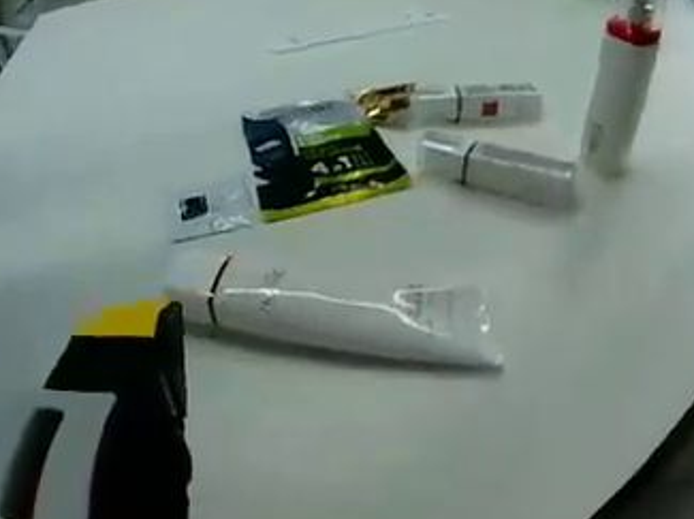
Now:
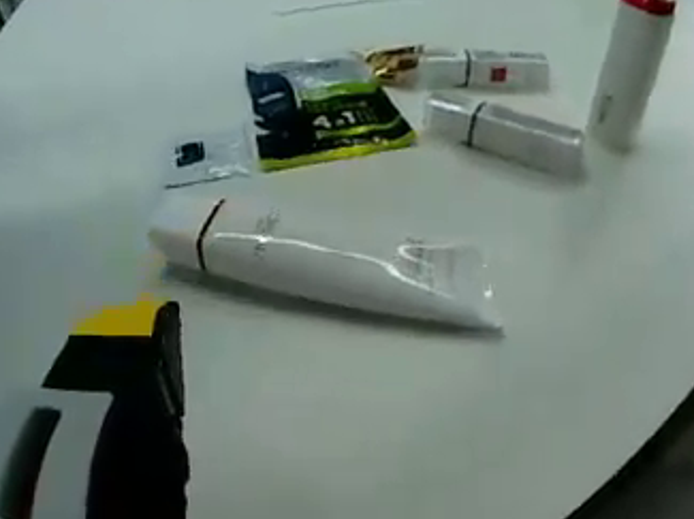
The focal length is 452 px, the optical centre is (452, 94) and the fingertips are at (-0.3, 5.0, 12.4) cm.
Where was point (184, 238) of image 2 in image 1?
[195, 294]
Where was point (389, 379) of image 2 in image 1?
[396, 415]
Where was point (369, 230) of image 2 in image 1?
[371, 277]
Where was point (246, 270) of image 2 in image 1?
[256, 322]
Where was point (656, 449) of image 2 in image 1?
[660, 464]
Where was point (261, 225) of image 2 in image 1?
[268, 279]
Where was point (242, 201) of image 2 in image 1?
[248, 255]
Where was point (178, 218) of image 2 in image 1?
[187, 275]
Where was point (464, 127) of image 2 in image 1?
[457, 166]
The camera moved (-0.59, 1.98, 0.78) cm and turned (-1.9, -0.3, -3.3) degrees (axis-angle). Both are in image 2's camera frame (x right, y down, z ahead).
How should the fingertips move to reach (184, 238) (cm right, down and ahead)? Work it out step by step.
Match in image 1: (195, 294)
Lens distortion: too large to triangulate
Depth by eye ≈ 19.5 cm
Right of the camera ≈ -13.8 cm
Down from the camera ≈ 7.4 cm
From the fingertips = (right, down, depth) − fingertips = (-13.8, 7.4, 19.5) − (-0.3, 5.0, 12.4) = (-13.5, 2.4, 7.1) cm
Between the fingers? no
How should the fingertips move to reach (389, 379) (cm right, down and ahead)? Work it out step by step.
Match in image 1: (396, 415)
Lens distortion: too large to triangulate
Depth by eye ≈ 17.6 cm
Right of the camera ≈ -2.9 cm
Down from the camera ≈ 13.0 cm
From the fingertips = (right, down, depth) − fingertips = (-2.9, 13.0, 17.6) − (-0.3, 5.0, 12.4) = (-2.6, 8.0, 5.2) cm
Between the fingers? no
